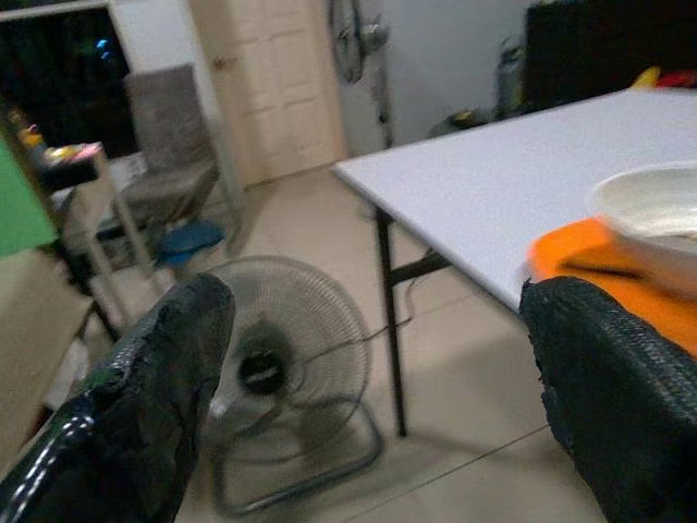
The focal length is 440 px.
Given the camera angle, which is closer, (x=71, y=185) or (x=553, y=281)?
(x=553, y=281)

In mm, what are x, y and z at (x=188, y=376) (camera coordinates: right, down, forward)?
(-27, 20, 74)

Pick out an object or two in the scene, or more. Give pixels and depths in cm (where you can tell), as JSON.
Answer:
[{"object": "chair", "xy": [163, 143]}, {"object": "door", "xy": [272, 77]}, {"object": "plate", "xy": [610, 262]}, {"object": "round floor fan", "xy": [277, 350], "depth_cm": 87.3}]

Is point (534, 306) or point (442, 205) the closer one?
point (534, 306)

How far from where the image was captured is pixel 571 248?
359 mm

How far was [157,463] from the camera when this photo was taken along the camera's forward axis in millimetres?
64

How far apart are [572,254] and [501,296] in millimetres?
65

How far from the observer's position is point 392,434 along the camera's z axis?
1.041m

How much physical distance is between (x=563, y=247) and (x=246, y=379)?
641 millimetres

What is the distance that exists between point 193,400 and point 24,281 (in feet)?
2.328

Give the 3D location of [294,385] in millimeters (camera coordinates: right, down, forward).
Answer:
(-106, 255, 883)

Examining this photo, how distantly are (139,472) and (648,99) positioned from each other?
1.066 metres

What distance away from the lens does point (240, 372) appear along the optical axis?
2.752ft

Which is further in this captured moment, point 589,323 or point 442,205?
point 442,205

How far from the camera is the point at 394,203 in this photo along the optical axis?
1.943 feet

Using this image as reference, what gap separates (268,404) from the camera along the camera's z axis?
875 millimetres

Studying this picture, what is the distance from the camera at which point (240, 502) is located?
967 millimetres

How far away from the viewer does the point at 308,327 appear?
901 mm
